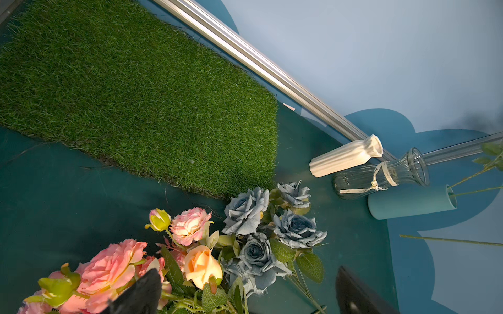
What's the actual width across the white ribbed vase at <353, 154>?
5.5 centimetres
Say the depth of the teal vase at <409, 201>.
55.9 centimetres
